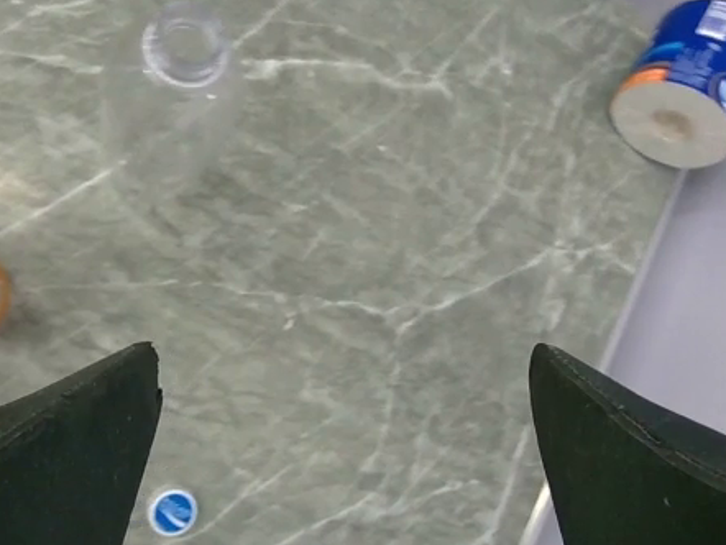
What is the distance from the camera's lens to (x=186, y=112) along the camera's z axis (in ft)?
0.88

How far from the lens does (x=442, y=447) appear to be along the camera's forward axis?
0.50 meters

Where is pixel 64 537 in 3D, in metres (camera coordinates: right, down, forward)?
(-0.049, 0.043, 0.104)

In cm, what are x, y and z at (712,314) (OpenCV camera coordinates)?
(30.0, 3.6, 55.0)

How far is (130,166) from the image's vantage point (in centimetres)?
42.8

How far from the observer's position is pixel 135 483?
13.6 cm

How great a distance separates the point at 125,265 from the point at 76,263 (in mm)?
30

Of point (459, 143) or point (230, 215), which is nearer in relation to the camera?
point (230, 215)

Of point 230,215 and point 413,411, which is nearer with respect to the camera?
point 230,215

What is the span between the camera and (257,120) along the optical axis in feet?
1.52

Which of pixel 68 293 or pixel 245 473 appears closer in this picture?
pixel 68 293

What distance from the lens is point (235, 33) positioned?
18.19 inches

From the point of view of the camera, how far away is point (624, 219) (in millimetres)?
589

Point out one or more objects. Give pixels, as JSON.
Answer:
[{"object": "clear bottle", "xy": [178, 79]}]

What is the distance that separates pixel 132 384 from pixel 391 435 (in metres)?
0.37

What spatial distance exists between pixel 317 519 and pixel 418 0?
40.8cm

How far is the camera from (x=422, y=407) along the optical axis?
49.6 cm

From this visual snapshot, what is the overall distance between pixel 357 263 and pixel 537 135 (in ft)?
0.67
